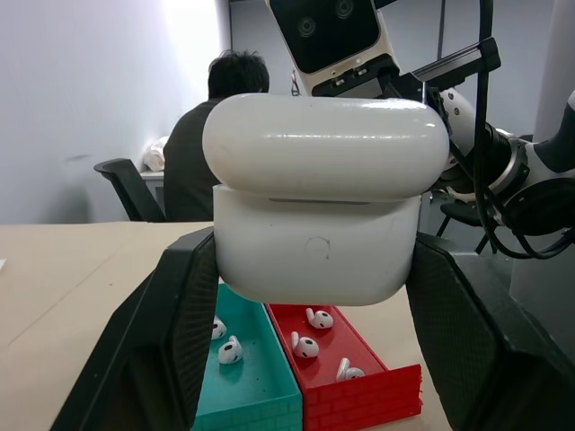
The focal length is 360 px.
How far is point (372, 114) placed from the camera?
0.077 metres

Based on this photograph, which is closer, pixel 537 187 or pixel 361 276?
pixel 361 276

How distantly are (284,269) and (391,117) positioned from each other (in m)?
0.043

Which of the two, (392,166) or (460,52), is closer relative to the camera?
(392,166)

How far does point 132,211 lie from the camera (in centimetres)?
88.2

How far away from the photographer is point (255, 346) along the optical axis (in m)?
0.309

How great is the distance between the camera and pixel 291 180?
77 millimetres

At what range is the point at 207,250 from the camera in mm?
86

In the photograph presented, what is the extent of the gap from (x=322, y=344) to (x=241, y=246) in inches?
9.65

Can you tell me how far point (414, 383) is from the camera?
22.6 cm

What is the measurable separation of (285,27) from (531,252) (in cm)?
25.4

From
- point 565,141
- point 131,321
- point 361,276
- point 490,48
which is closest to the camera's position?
point 131,321

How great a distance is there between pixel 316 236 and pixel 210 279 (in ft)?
0.092

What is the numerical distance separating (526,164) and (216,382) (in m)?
0.293

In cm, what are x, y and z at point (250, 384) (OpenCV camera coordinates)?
(-2.8, 12.8, 26.8)

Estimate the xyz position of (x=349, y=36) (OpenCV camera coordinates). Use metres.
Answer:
(0.028, -0.082, 0.158)

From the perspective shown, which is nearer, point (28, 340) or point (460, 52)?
point (460, 52)

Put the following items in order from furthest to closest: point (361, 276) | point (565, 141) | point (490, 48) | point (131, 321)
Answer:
point (565, 141) → point (490, 48) → point (361, 276) → point (131, 321)

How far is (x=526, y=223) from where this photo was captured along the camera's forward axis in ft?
0.895

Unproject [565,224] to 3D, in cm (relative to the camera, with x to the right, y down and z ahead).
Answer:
(21.6, 0.5, 26.9)

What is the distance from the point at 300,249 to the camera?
86mm

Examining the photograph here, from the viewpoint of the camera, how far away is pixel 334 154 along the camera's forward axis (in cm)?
7.5

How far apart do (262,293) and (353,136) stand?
1.75 inches
